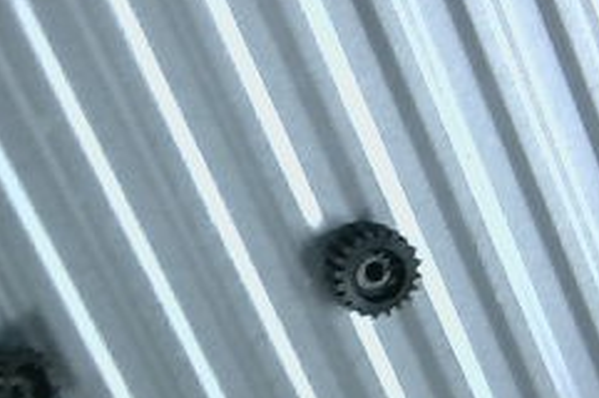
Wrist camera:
Question: Do you know how wide the small black gear near (x=374, y=264) is? Report lengths in cm. Digits only.
Answer: 2.2

